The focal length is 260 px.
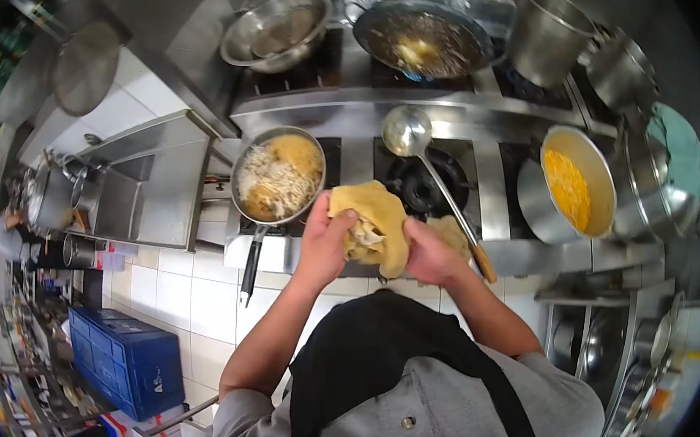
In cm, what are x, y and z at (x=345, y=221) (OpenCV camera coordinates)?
(-0.6, 0.3, 33.0)

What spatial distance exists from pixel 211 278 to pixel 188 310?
35.3 cm

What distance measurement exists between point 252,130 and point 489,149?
2.542 feet

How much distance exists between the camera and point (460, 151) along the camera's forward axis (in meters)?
0.705

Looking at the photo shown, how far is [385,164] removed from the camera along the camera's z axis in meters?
0.729

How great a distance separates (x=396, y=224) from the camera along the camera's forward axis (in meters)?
0.352

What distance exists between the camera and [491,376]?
0.192 metres

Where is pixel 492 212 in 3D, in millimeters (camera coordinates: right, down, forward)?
(406, -16, 660)

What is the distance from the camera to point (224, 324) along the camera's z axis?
145.8 centimetres

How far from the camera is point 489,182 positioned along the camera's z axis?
673mm

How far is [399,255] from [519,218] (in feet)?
1.580

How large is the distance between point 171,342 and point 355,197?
1842 millimetres

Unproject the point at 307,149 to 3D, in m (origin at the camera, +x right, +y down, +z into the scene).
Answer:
(-0.116, -0.189, 0.689)

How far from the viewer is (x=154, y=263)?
1647 mm

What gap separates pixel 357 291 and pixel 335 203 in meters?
1.139

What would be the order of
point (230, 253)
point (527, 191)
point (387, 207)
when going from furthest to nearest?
point (230, 253), point (527, 191), point (387, 207)

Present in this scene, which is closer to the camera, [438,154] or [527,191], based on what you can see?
[527,191]

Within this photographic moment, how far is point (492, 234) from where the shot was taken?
647 mm

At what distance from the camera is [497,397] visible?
16.5cm

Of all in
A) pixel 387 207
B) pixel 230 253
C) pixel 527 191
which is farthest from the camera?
pixel 230 253

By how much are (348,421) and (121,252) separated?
8.420 feet
